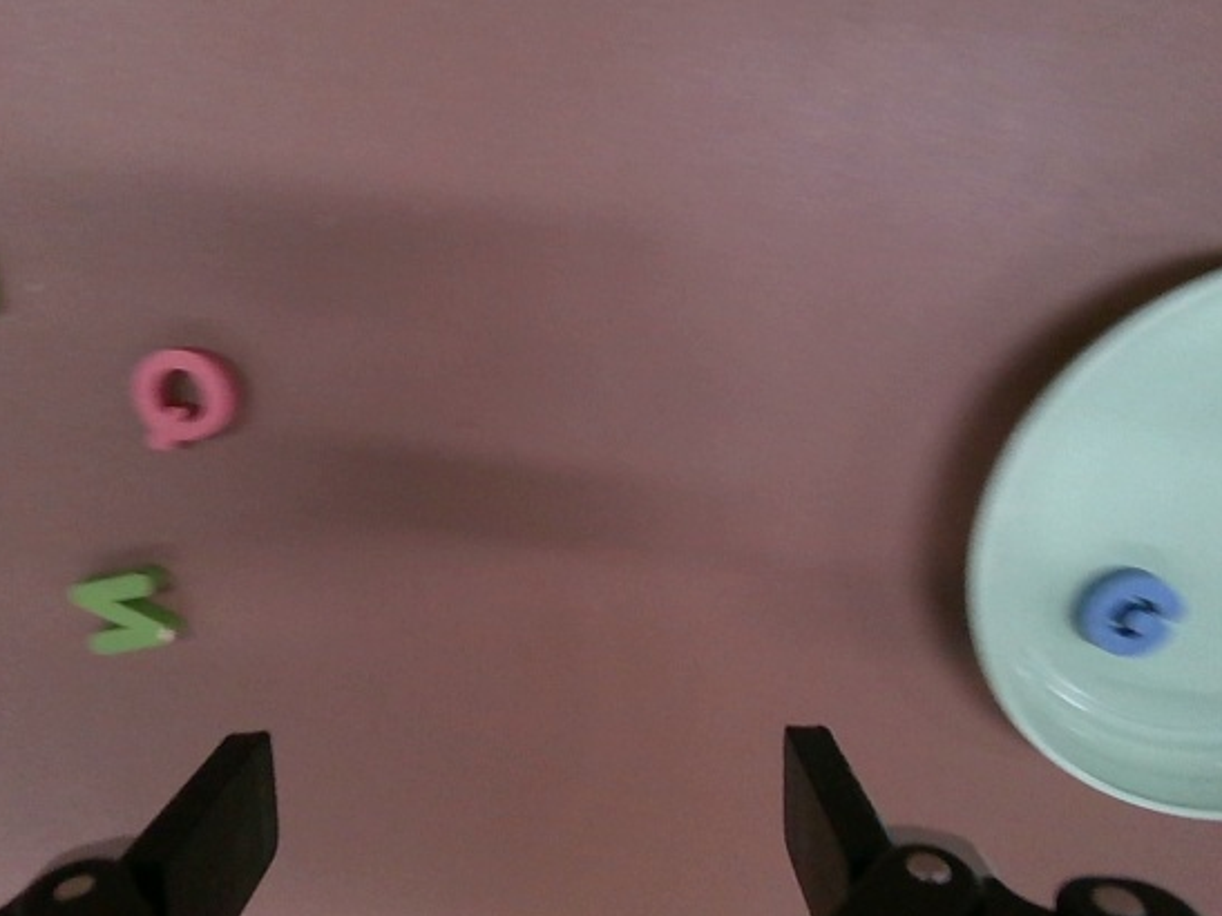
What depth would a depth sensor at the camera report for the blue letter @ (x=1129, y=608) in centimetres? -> about 29.8cm
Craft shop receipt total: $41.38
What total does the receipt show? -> $41.38
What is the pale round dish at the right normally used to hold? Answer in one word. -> Food
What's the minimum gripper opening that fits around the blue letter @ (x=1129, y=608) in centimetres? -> about 3.3cm
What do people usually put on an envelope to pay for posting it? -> A postage stamp
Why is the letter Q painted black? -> It isn't black; it's pink.
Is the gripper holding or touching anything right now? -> No, the gripper is open and isn't holding anything.
